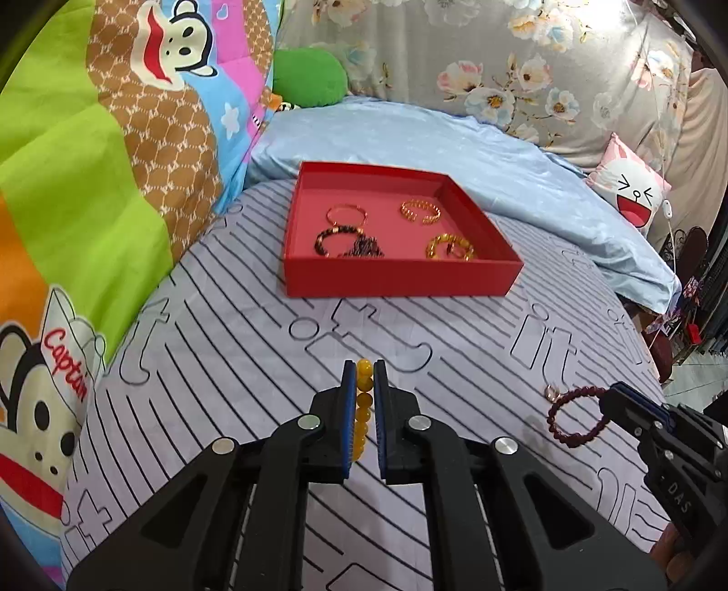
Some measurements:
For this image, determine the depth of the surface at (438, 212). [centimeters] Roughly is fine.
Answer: 40 cm.
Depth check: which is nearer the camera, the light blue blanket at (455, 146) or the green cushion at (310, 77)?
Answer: The light blue blanket.
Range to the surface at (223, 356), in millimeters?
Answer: 201 mm.
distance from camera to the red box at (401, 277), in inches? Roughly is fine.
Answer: 10 in.
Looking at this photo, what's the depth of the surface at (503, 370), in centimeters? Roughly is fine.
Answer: 23 cm.
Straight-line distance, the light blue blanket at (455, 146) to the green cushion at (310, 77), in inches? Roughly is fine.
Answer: 23 in.
